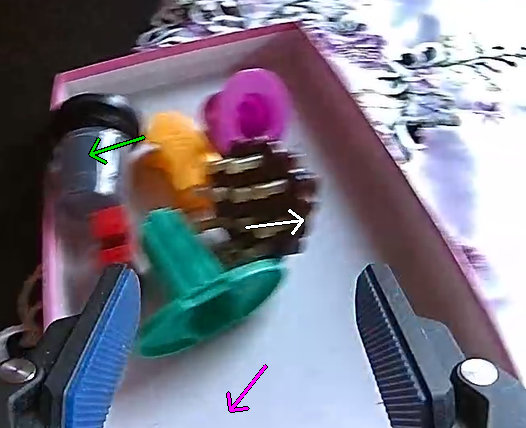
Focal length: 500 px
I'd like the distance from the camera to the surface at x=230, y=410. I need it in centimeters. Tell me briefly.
The surface at x=230, y=410 lies at roughly 21.8 cm from the camera.
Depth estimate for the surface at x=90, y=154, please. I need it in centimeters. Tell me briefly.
The surface at x=90, y=154 lies at roughly 26.6 cm from the camera.
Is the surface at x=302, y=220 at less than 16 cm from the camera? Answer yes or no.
No
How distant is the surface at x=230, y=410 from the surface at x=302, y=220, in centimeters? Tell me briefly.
A string stretched from the surface at x=302, y=220 to the surface at x=230, y=410 would measure 9.6 cm.
